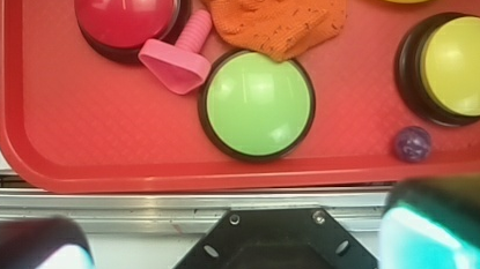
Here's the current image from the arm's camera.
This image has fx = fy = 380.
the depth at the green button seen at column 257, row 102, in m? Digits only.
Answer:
0.256
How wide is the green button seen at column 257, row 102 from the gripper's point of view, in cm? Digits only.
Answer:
7.2
